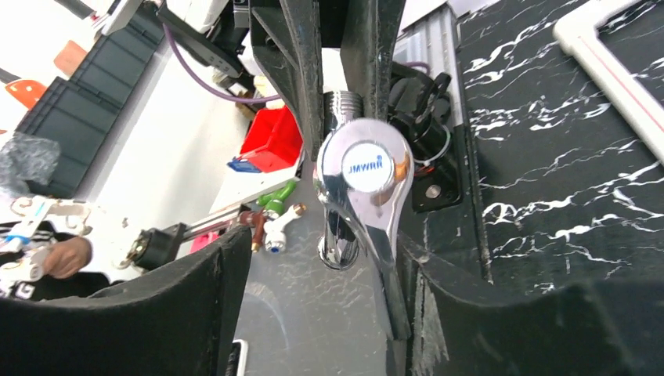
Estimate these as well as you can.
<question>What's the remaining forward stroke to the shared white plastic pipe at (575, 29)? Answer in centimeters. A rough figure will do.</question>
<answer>31 cm.</answer>
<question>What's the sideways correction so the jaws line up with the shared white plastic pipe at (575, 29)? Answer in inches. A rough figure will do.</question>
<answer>Right 12 in.</answer>
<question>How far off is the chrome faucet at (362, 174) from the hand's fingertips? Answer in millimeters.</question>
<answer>58 mm.</answer>
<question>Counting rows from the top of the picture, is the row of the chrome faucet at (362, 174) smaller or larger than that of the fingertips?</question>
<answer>Smaller.</answer>
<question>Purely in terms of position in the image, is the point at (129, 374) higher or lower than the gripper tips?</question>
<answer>Lower.</answer>
